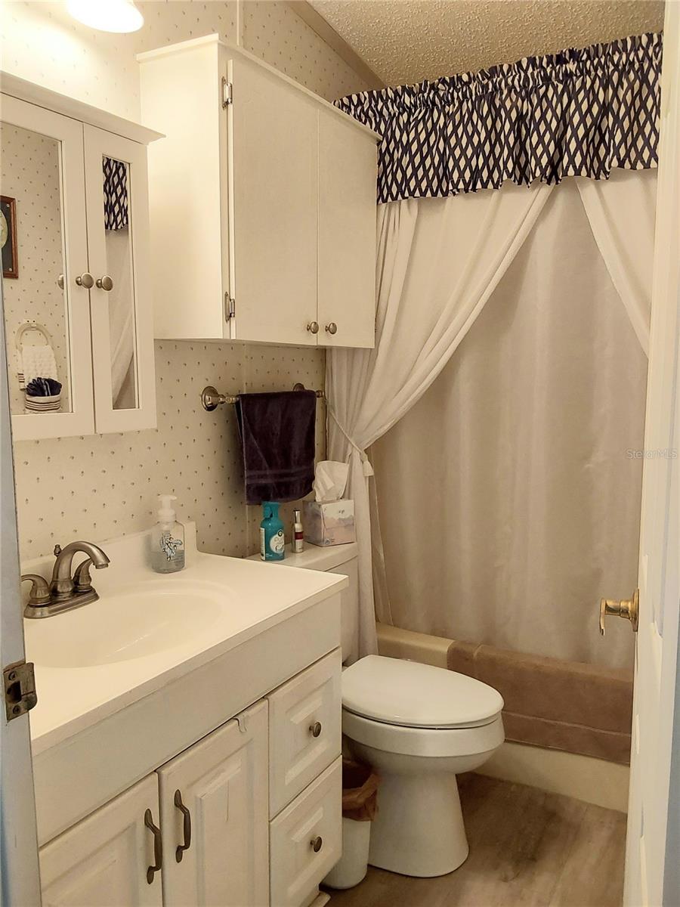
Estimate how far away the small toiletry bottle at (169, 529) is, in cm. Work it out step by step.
Opposite edges: (167, 495), (167, 574)
True size ~ 19.0 cm
Size in the image = 574 - 495 = 79 px
Focal length ~ 730 px
Distance = focal length * true size / size in the image = 730 * 19.0 / 79 = 175.6 cm
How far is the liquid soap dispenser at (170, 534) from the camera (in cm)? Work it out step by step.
Opposite edges: (168, 495), (167, 574)
True size ~ 19.0 cm
Size in the image = sqrt((168 - 167)**2 + (574 - 495)**2) = 79 px
Distance = focal length * true size / size in the image = 730 * 19.0 / 79 = 175.6 cm
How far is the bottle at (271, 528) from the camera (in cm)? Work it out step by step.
Opposite edges: (271, 502), (273, 561)
True size ~ 17.2 cm
Size in the image = sqrt((273 - 271)**2 + (561 - 502)**2) = 59 px
Distance = focal length * true size / size in the image = 730 * 17.2 / 59 = 212.8 cm
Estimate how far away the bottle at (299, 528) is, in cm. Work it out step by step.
Opposite edges: (298, 510), (298, 553)
True size ~ 13.0 cm
Size in the image = 553 - 510 = 43 px
Distance = focal length * true size / size in the image = 730 * 13.0 / 43 = 220.7 cm
